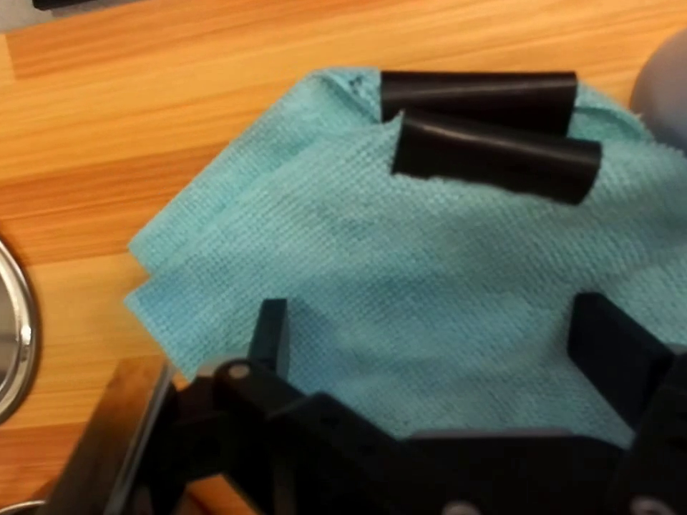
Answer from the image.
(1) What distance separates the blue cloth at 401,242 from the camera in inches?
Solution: 6.2
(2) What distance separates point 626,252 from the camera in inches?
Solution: 5.8
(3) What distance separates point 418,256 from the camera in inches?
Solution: 6.2
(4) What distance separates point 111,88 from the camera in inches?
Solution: 6.8
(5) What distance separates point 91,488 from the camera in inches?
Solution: 3.2
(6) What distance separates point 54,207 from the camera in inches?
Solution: 7.3
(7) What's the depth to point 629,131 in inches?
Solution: 5.7
